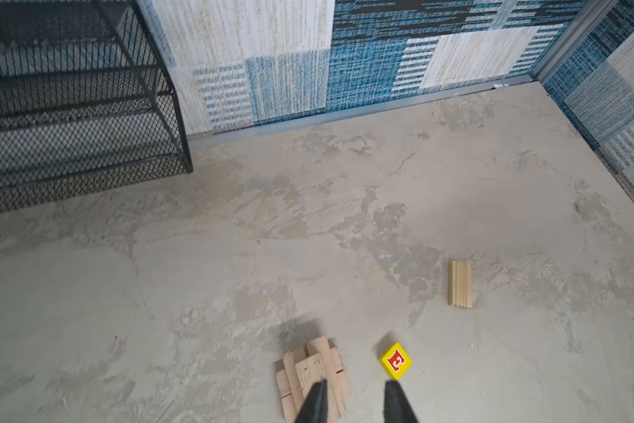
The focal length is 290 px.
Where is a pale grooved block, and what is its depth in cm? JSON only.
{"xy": [459, 291], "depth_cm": 40.9}
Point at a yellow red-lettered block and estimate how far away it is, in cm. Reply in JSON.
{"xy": [394, 359], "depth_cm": 35.0}
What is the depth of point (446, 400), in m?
0.36
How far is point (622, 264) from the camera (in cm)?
50.5
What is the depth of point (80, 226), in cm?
36.7
